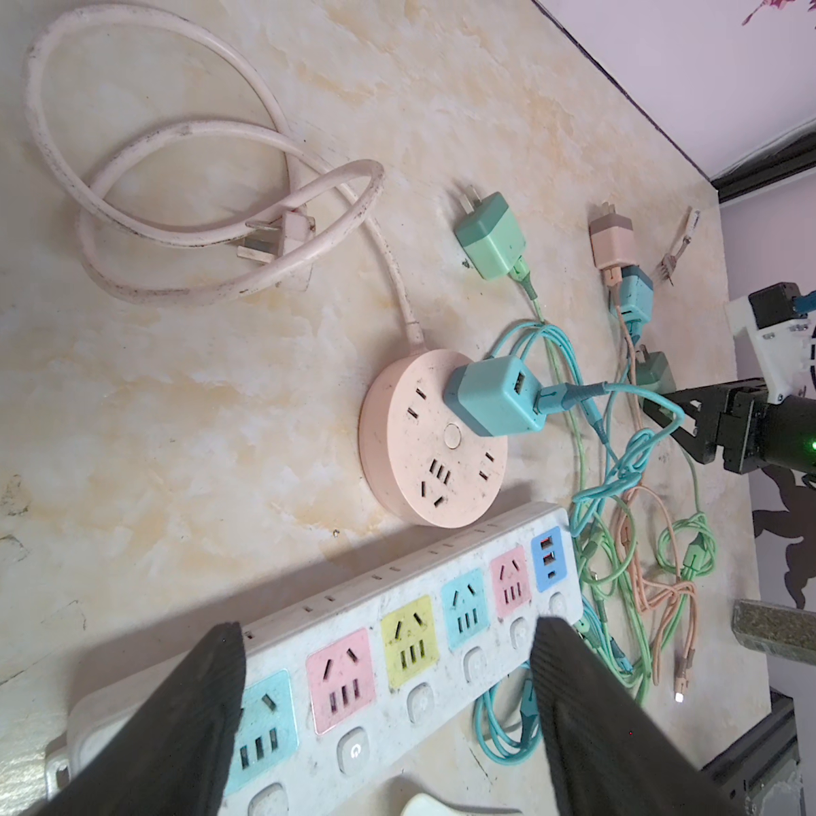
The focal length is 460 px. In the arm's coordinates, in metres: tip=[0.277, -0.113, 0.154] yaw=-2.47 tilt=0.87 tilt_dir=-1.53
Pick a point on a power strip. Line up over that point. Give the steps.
Power strip: pixel (366, 664)
Where the gripper would land: (199, 562)
Gap right in the picture ≈ 0.075 m
Gap up in the picture ≈ -0.047 m
Picture right, in the arm's axes = (cos(yaw), sin(yaw)) = (cos(-2.47), sin(-2.47)) = (-0.783, -0.622)
Picture up, in the arm's axes = (-sin(yaw), cos(yaw)) = (0.622, -0.783)
Move = gap right · picture right + gap up · picture up = 0.075 · (-0.783, -0.622) + (-0.047) · (0.622, -0.783) = (-0.088, -0.010) m
New position = tip + move = (0.277, -0.113) + (-0.088, -0.010) = (0.189, -0.123) m
Distance to move = √((-0.088)² + (-0.010)²) = 0.089 m
Lined up before moving (within 0.02 m)? 0.089 ≥ 0.02, so no
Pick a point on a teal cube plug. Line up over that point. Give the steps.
Teal cube plug: pixel (489, 233)
Where the gripper would land: (199, 562)
Gap right in the picture ≈ 0.176 m
Gap up in the picture ≈ 0.197 m
Picture right, in the arm's axes = (cos(yaw), sin(yaw)) = (cos(-2.47), sin(-2.47)) = (-0.783, -0.622)
Picture up, in the arm's axes = (-sin(yaw), cos(yaw)) = (0.622, -0.783)
Move = gap right · picture right + gap up · picture up = 0.176 · (-0.783, -0.622) + 0.197 · (0.622, -0.783) = (-0.015, -0.264) m
New position = tip + move = (0.277, -0.113) + (-0.015, -0.264) = (0.262, -0.377) m
Distance to move = √((-0.015)² + (-0.264)²) = 0.264 m
Lined up before moving (within 0.02 m)? 0.264 ≥ 0.02, so no
